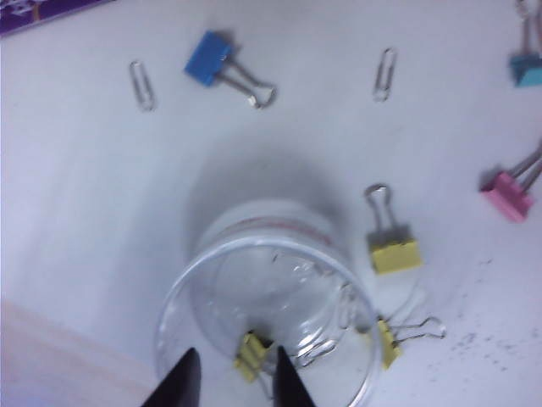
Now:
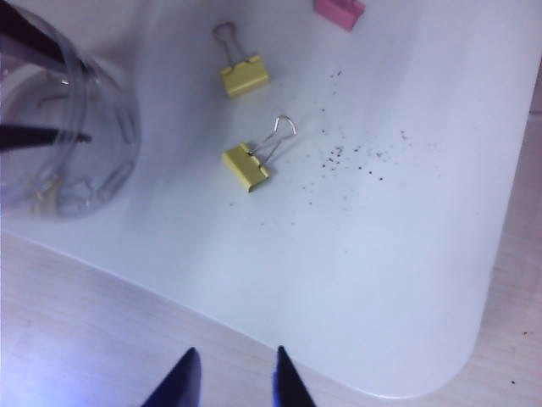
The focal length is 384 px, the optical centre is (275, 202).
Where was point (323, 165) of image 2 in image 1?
[451, 349]
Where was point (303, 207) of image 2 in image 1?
[424, 383]
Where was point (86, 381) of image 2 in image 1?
out of view
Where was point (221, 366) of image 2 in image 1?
out of view
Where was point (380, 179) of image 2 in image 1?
[500, 368]
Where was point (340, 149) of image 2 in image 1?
[470, 336]
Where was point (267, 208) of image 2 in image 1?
[389, 378]
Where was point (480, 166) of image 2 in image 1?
out of view
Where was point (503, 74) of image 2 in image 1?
out of view
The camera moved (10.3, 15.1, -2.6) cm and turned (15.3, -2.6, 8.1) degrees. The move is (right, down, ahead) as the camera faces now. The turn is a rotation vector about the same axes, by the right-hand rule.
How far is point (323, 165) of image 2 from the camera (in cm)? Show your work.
In image 1: (451, 349)
Lens distortion: small
Corrected for the turn = (451, 349) rotated by (-15.3, 2.6, -8.1) degrees = (532, 454)
Disparity in y = 454 − 165 = 289 px
Pixels from centre = 454 − 202 = 252 px
Depth = (focal length × move down − pixels from centre × move ahead) / disparity = (384 × 15.1 − 252 × (-2.6)) / 289 = (5798.4 − (-655.2)) / 289 = 6453.6 / 289 = 22.3 cm
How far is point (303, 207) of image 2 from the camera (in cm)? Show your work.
In image 1: (424, 383)
Lens distortion: small
Corrected for the turn = (424, 383) rotated by (-15.3, 2.6, -8.1) degrees = (511, 505)
Disparity in y = 505 − 207 = 298 px
Pixels from centre = 505 − 202 = 303 px
Depth = (focal length × move down − pixels from centre × move ahead) / disparity = (384 × 15.1 − 303 × (-2.6)) / 298 = (5798.4 − (-787.8)) / 298 = 6586.2 / 298 = 22.1 cm
